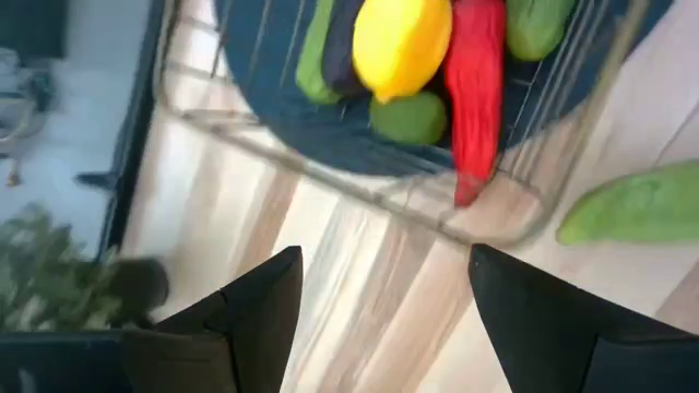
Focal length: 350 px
how much further is the green cucumber at pixel 644,202 than point 538,337 from the cam
Report lengths in centimeters. Reply in plain English.
Just about 10.4 cm.
Compare the depth of point 360,159 and the red pepper at pixel 476,83. Which is farther? Reply in plain English.
Point 360,159 is more distant.
Let me know the depth of point 514,79. Report lengths in centimeters. Reply in plain English.
It's about 23.0 cm away.
What is the depth value of point 497,178, in centimeters? Reply in plain English.
Its depth is about 24.4 cm.
Let me know the depth of point 344,366. Report lengths in centimeters. Reply in plain English.
Close to 31.6 cm.
Tell me the distance from the viewpoint to point 551,365. Report lengths in centimeters. Reply in plain English.
I'd estimate 6.8 cm.
What is the distance between the camera and point 314,349, in centimeters? Reply in plain English.
Maybe 33.1 cm.
Estimate the true distance between the green cucumber at pixel 644,202 and point 344,366. Report lengths in centimeters. Reply in plain English.
It comes to 25.5 cm.
